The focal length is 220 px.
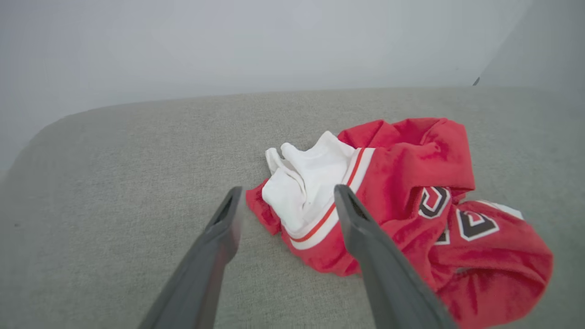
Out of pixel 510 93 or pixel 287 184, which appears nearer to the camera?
pixel 287 184

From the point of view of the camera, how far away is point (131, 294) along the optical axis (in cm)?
18.5

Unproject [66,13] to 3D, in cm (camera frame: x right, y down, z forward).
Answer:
(-36.5, -26.2, 33.3)

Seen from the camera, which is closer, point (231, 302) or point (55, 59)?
point (231, 302)

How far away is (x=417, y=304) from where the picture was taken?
5.4cm

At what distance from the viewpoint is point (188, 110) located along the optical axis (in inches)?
13.40

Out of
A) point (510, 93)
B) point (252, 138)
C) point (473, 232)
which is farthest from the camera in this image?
point (510, 93)

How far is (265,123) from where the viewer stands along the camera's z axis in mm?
324

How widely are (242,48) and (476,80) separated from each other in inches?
30.55

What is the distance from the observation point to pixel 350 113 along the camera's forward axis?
1.154 feet

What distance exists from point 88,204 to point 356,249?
0.287 m

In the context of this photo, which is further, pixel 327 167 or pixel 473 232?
pixel 327 167

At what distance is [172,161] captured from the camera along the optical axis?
27.1 centimetres

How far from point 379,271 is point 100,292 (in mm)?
237

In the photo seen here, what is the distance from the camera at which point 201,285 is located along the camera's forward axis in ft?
0.205

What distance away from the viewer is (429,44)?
534 millimetres

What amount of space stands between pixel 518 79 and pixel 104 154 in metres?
1.242

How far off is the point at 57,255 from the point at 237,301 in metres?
0.182

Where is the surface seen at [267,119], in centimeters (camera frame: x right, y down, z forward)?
(-3.7, -8.2, 33.0)

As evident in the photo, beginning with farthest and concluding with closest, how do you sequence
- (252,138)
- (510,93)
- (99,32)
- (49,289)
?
(510,93)
(99,32)
(252,138)
(49,289)

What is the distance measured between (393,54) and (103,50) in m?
0.609

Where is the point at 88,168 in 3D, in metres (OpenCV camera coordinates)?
(-0.248, -0.008, 0.264)

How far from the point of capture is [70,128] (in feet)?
1.039
